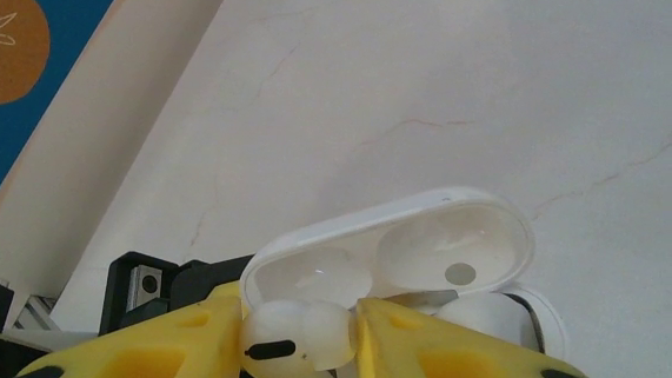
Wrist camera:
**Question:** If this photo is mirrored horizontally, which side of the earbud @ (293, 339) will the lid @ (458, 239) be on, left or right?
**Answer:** Left.

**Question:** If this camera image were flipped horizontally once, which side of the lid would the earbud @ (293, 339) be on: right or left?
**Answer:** Right.

